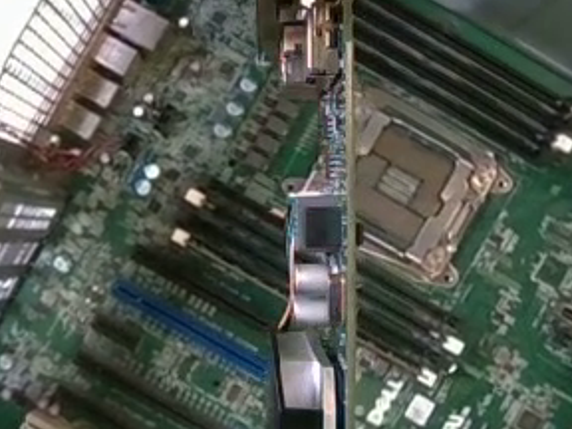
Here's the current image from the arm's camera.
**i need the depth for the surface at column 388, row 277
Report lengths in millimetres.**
402 millimetres

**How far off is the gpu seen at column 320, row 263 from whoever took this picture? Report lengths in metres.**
0.160 metres

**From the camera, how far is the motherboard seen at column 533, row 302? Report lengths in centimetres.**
40.8 centimetres

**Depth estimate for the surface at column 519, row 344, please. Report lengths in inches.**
16.0 inches

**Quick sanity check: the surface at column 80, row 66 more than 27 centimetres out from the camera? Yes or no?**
yes

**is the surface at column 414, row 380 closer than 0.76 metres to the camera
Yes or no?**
yes

